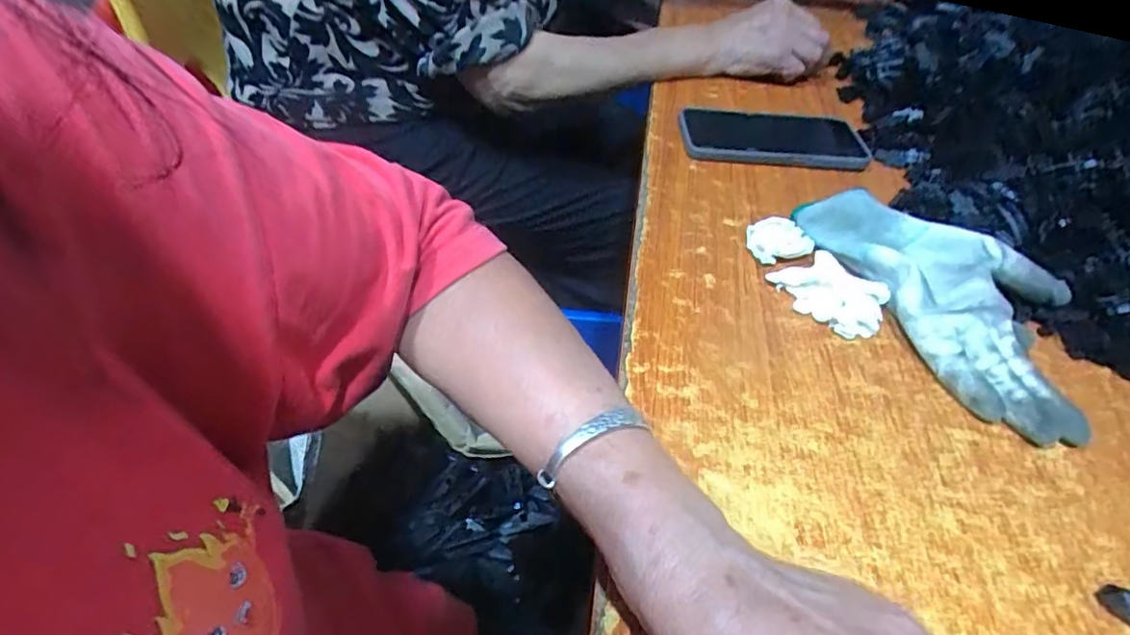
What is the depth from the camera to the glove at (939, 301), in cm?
38.3
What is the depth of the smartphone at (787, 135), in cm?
52.7
